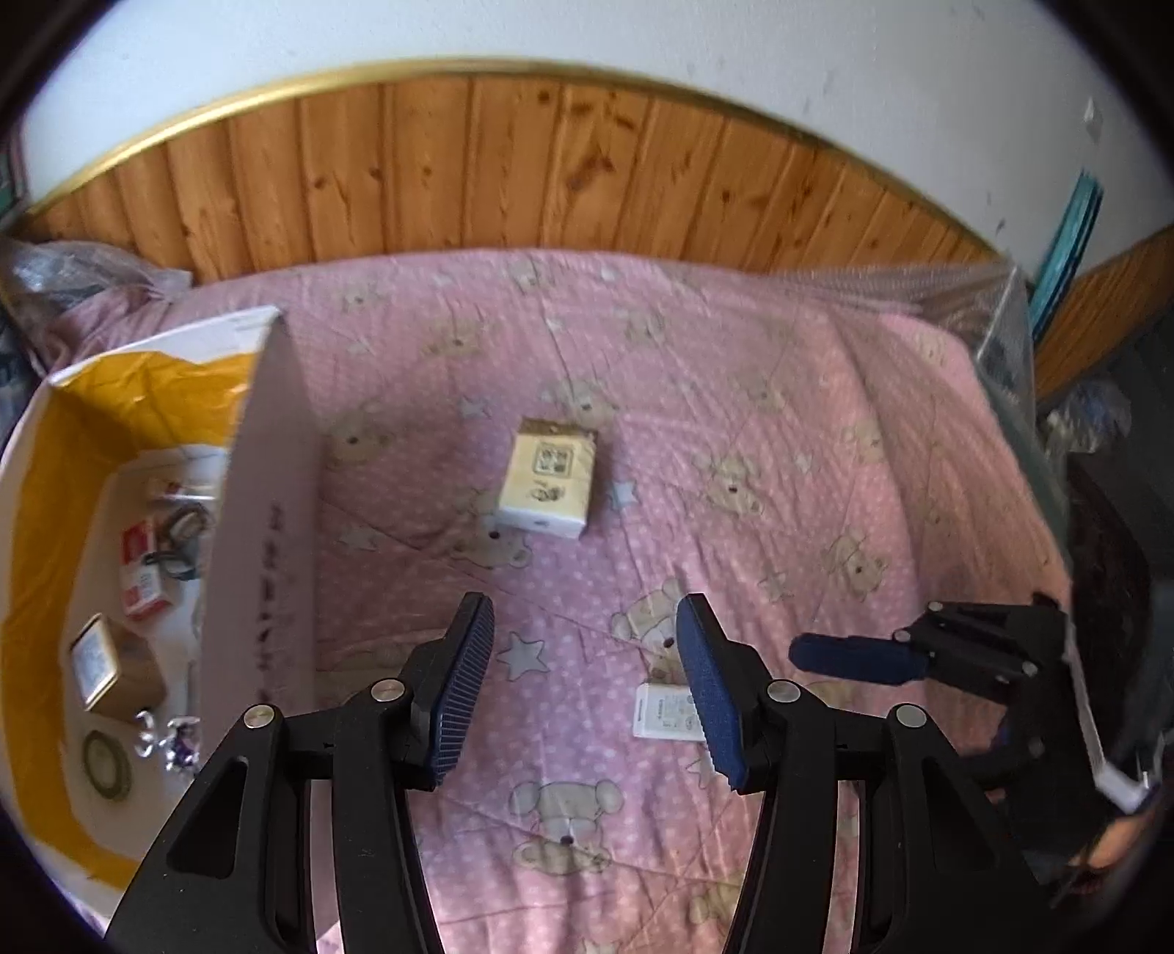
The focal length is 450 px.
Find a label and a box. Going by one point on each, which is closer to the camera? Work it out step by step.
Label: at (666, 713), depth ≈ 21.1 cm
Box: at (552, 461), depth ≈ 28.5 cm
Compare the depths: 21.1 < 28.5
Closer to the camera: label
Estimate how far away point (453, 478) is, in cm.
29.6
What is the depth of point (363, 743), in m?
0.060
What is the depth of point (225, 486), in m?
0.133
